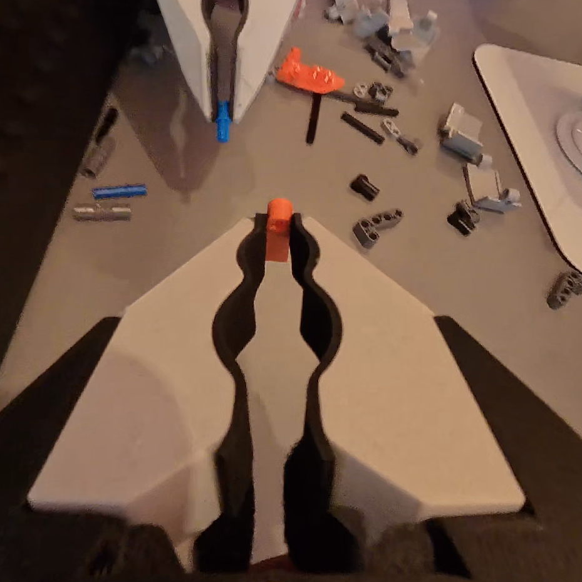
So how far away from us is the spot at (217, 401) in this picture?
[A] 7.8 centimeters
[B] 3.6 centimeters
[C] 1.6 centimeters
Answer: [A] 7.8 centimeters
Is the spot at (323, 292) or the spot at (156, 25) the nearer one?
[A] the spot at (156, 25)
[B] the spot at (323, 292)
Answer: [B] the spot at (323, 292)
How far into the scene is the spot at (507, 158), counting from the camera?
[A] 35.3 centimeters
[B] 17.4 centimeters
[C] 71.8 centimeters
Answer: [A] 35.3 centimeters
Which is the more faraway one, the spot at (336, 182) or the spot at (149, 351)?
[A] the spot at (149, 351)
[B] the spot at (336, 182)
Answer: [B] the spot at (336, 182)
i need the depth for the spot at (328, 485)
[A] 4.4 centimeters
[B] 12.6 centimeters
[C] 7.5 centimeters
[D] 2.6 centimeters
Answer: [C] 7.5 centimeters
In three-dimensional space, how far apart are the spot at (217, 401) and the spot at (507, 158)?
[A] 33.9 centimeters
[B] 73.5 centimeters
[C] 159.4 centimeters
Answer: [A] 33.9 centimeters
